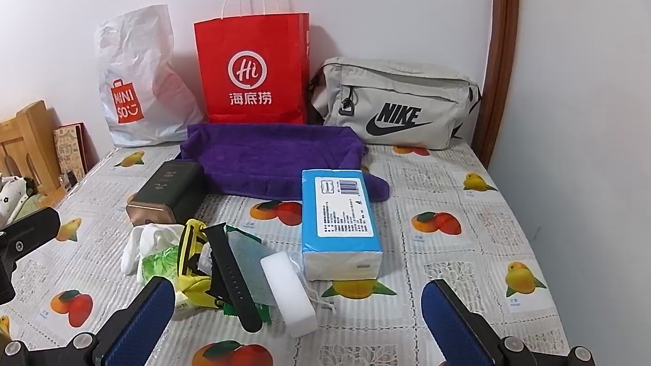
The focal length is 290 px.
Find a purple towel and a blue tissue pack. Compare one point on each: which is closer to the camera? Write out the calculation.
Purple towel: at (259, 162), depth ~ 55.6 cm
Blue tissue pack: at (340, 236), depth ~ 32.1 cm
Depths: 32.1 < 55.6
Closer: blue tissue pack
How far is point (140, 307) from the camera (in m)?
0.082
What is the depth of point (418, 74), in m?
0.550
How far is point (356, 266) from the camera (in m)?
0.321
